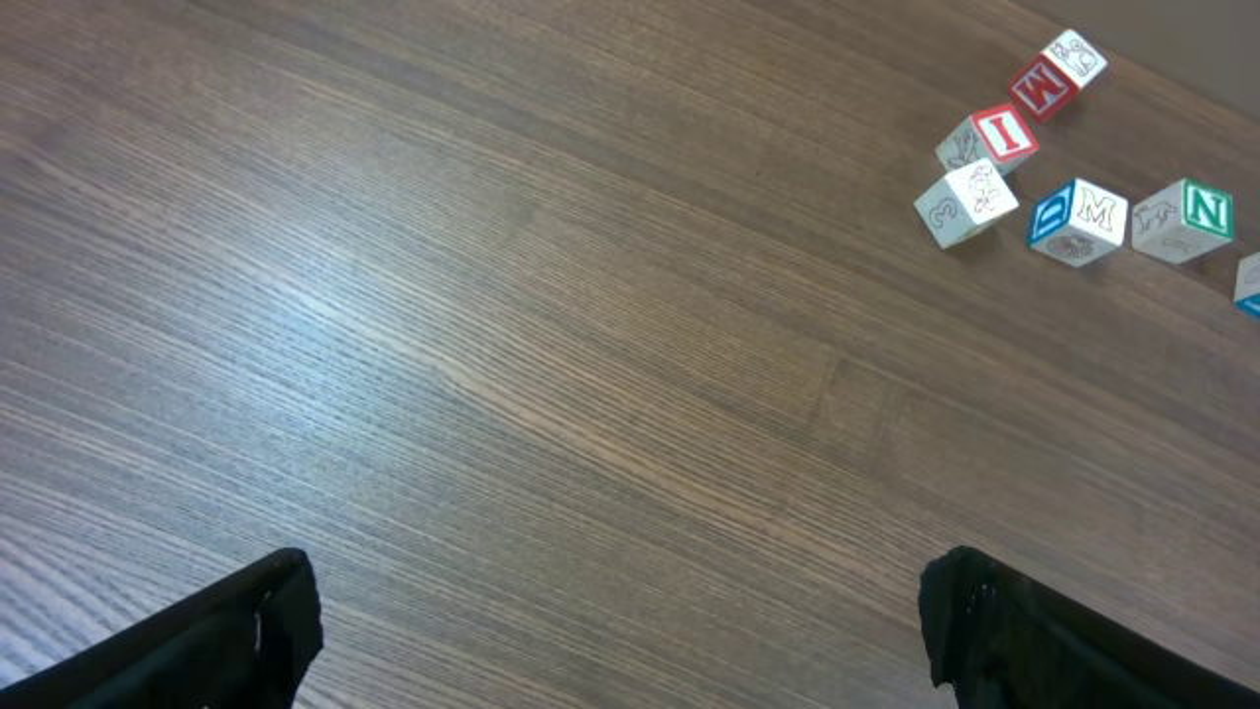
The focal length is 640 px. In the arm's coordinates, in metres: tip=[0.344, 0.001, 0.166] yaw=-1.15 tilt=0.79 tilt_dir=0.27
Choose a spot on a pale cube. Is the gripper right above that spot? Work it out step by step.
Pale cube: at (969, 199)
Where the gripper would land: (561, 572)
Offset right in the image ≈ 0.190 m
Offset up in the image ≈ 0.176 m
Image right, in the arm's axes = (cos(yaw), sin(yaw)) = (cos(-1.15), sin(-1.15)) = (0.408, -0.913)
Image up, in the arm's axes = (-sin(yaw), cos(yaw)) = (0.913, 0.408)
Move = offset right · image right + offset up · image up = 0.190 · (0.408, -0.913) + 0.176 · (0.913, 0.408) = (0.238, -0.102) m
Target = tip + move = (0.344, 0.001) + (0.238, -0.102) = (0.582, -0.101) m
Distance to move = √(0.238² + (-0.102)²) = 0.259 m
Lined up (within 0.02 m)? 0.259 ≥ 0.02, so no
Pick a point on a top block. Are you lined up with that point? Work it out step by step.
Top block: at (1070, 62)
Where the gripper would land: (561, 572)
Offset right in the image ≈ 0.265 m
Offset up in the image ≈ 0.270 m
Image right, in the arm's axes = (cos(yaw), sin(yaw)) = (cos(-1.15), sin(-1.15)) = (0.408, -0.913)
Image up, in the arm's axes = (-sin(yaw), cos(yaw)) = (0.913, 0.408)
Move = offset right · image right + offset up · image up = 0.265 · (0.408, -0.913) + 0.270 · (0.913, 0.408) = (0.355, -0.132) m
Target = tip + move = (0.344, 0.001) + (0.355, -0.132) = (0.699, -0.131) m
Distance to move = √(0.355² + (-0.132)²) = 0.379 m
Lined up (within 0.02 m)? 0.379 ≥ 0.02, so no
